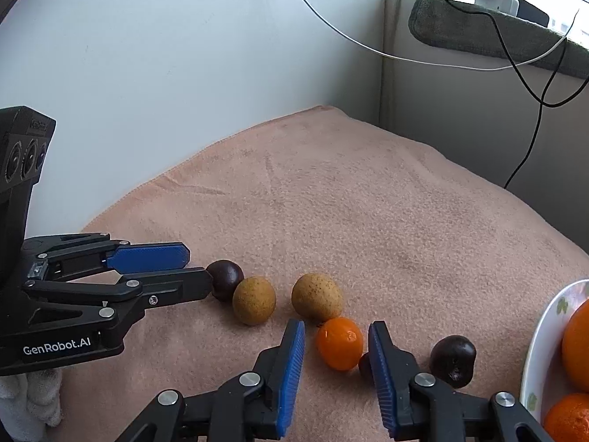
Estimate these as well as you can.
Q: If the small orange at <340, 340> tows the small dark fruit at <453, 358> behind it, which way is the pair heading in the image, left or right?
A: left
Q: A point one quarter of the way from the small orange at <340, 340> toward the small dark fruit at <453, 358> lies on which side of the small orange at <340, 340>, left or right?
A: right
